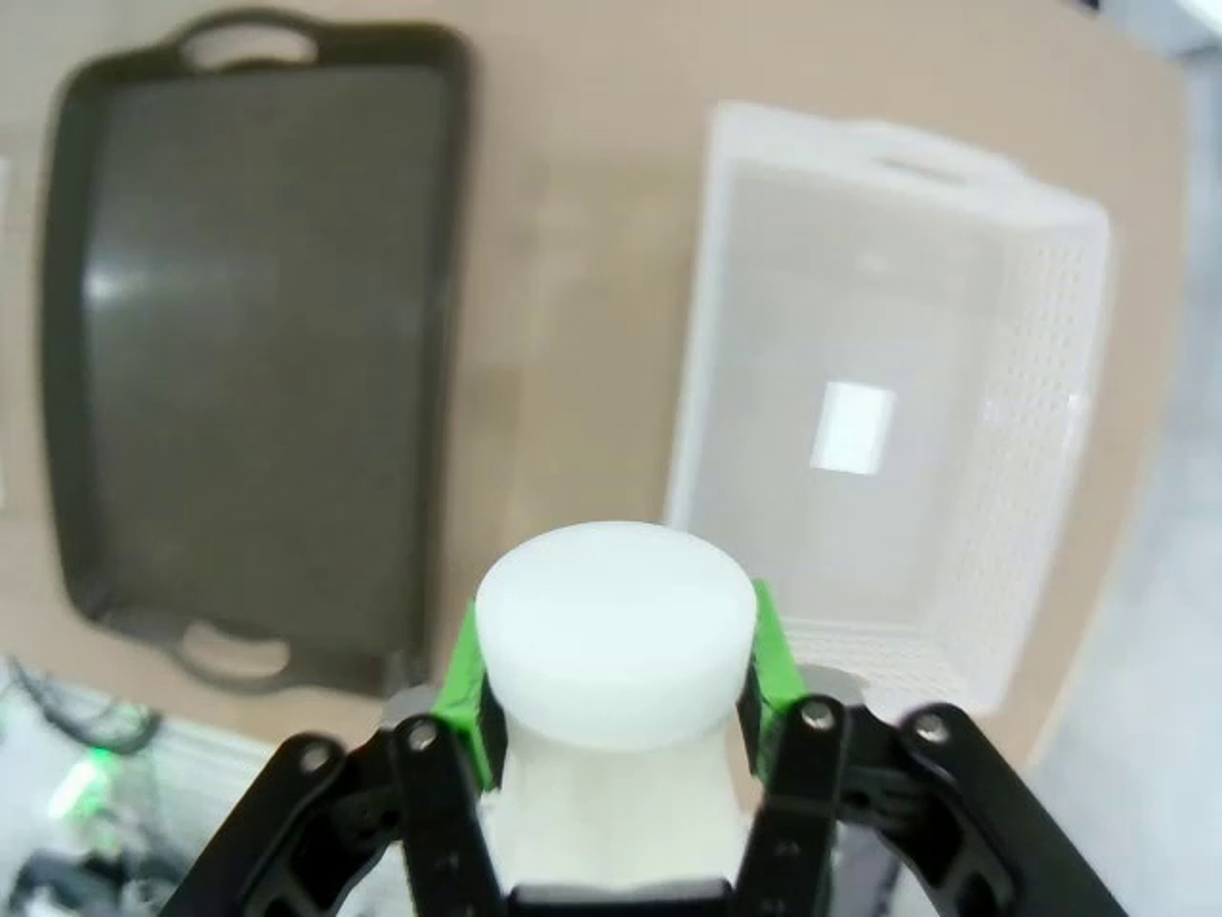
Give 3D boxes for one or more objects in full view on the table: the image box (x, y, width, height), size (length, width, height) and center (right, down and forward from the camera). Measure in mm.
dark brown serving tray: [42, 10, 428, 683]; [408, 282, 21]; [-229, -53, 356] mm

